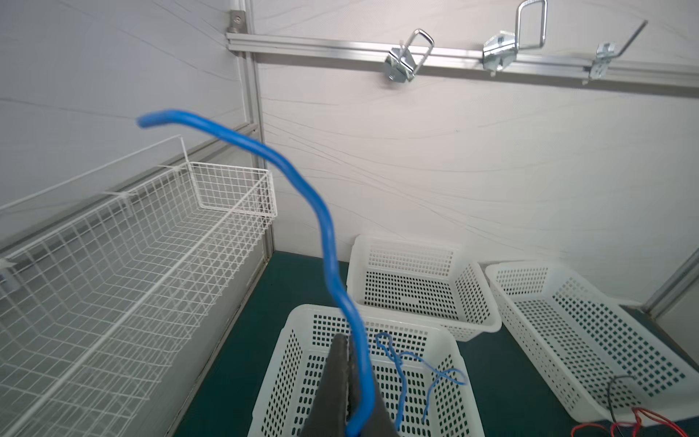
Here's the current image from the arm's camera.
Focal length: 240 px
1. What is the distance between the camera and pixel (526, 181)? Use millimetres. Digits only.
611
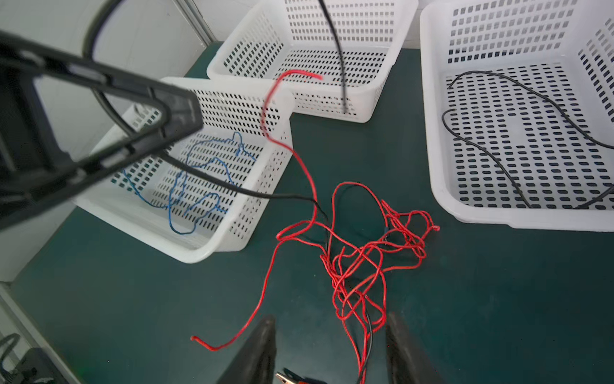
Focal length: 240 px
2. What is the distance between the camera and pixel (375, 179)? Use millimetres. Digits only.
370
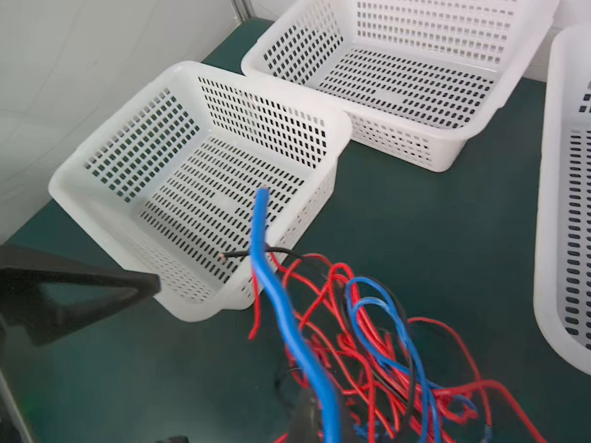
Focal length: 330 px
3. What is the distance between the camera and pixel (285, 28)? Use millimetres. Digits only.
508
